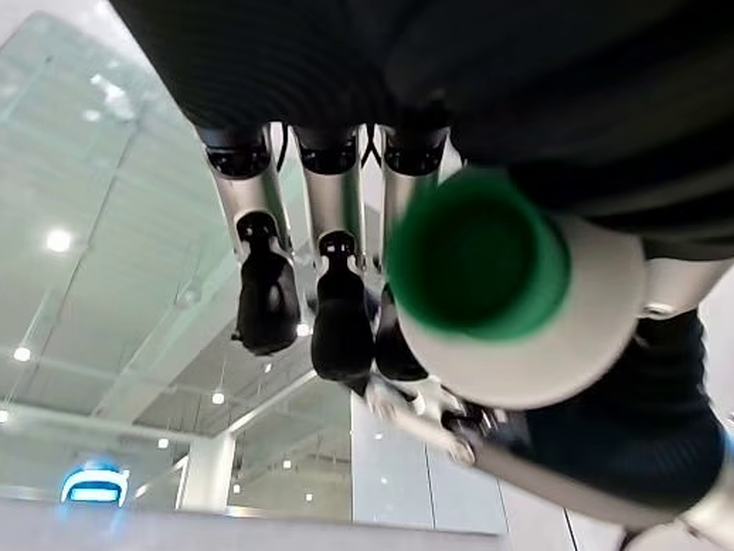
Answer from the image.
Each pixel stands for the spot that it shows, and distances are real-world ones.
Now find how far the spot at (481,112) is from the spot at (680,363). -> 0.149 meters
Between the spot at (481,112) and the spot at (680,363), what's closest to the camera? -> The spot at (481,112)
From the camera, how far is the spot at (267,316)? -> 0.131 meters
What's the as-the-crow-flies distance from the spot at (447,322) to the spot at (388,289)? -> 0.027 meters
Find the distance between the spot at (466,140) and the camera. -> 0.073 meters
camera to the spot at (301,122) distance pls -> 0.086 meters
